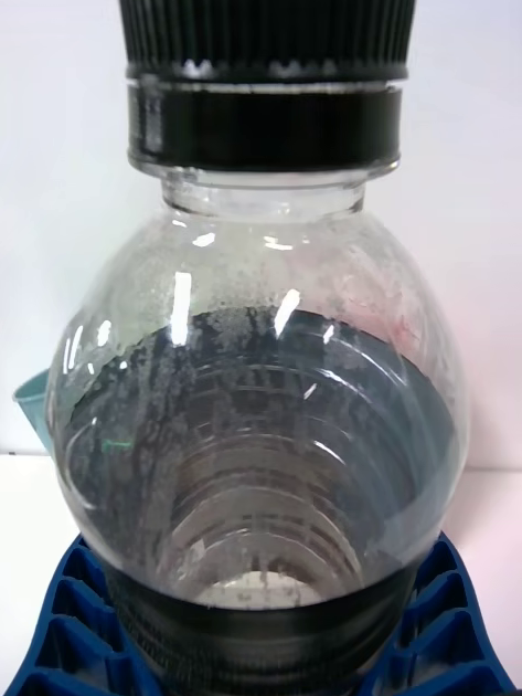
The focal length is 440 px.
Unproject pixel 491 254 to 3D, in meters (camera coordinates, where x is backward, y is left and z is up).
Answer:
(-0.383, -0.203, 0.082)

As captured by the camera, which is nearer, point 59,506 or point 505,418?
point 505,418

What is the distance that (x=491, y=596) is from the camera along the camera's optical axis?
0.352 metres

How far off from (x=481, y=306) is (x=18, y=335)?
72.2cm

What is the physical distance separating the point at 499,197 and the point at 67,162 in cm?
49.3

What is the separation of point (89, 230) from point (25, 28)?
0.227 meters

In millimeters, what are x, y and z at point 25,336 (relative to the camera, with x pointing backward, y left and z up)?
(-745, 408, 20)

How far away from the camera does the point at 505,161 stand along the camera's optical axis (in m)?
0.353

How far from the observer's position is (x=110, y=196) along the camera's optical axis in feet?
1.772

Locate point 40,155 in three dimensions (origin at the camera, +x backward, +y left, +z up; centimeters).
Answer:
(-56.0, 28.8, 25.2)

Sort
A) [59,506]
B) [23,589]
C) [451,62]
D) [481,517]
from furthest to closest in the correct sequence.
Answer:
[59,506]
[23,589]
[481,517]
[451,62]

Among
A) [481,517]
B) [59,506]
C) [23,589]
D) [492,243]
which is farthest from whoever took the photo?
[59,506]

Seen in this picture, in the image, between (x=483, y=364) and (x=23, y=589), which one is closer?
(x=483, y=364)

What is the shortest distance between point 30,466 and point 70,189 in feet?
1.977

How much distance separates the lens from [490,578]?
1.202 feet

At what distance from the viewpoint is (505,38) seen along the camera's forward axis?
0.319 m

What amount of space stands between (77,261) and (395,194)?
1.441 feet

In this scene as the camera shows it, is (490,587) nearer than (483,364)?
Yes

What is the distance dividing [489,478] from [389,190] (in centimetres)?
32.3

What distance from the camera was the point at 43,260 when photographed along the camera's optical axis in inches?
25.30

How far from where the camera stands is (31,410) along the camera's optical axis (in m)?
0.530

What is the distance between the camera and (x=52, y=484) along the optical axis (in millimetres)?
781

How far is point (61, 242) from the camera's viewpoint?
0.611 m
